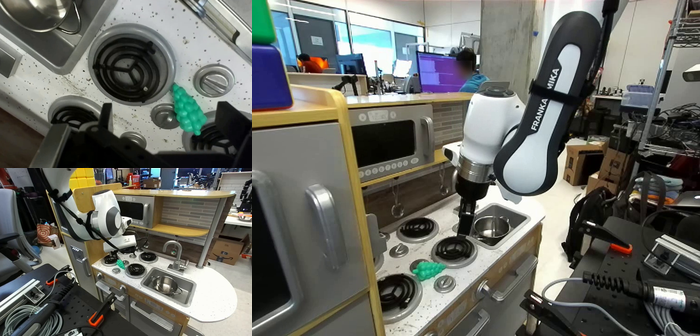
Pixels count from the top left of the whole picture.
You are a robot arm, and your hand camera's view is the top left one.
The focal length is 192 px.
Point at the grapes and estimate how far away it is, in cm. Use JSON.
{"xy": [188, 109], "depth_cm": 27.1}
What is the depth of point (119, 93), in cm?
31.1
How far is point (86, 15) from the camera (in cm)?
27.6
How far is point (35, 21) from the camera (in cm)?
28.8
